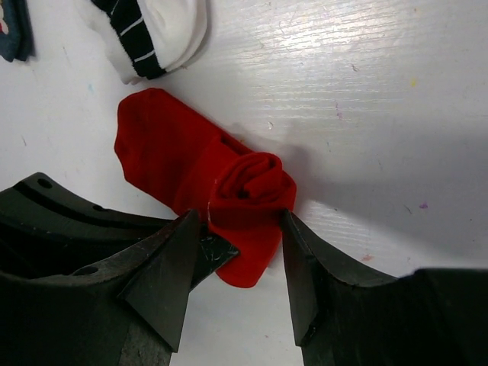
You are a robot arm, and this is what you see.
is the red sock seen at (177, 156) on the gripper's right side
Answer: no
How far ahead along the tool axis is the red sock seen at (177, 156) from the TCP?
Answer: 5.1 centimetres
